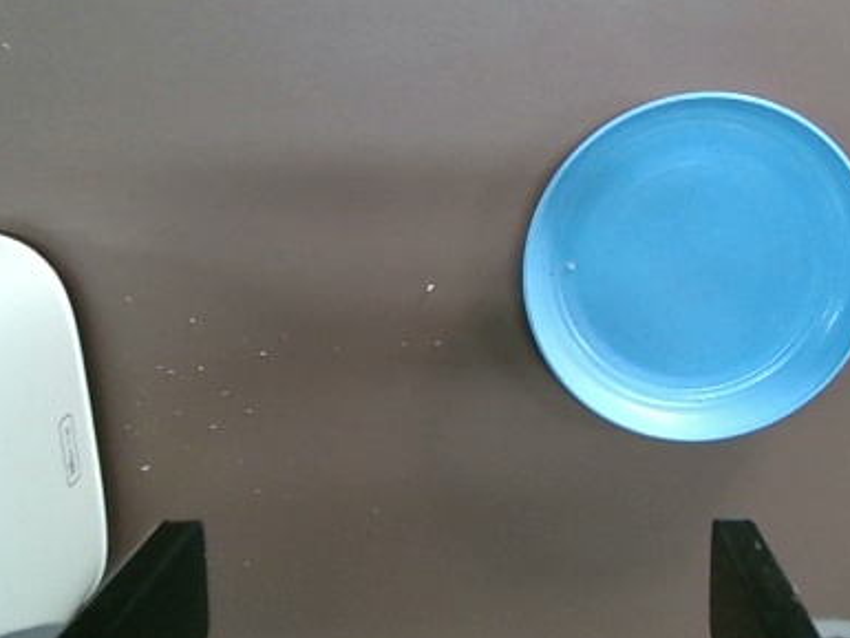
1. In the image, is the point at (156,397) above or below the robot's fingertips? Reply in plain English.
The point at (156,397) appears above the robot's fingertips in the image.
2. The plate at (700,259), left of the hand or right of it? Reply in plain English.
For alignment with the plate at (700,259), the direction of travel is right.
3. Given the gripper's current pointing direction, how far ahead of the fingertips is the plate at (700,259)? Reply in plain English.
Looking down the gripper's axis, the fingertips are behind the plate at (700,259) by 12.8 in.
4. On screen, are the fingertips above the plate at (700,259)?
No.
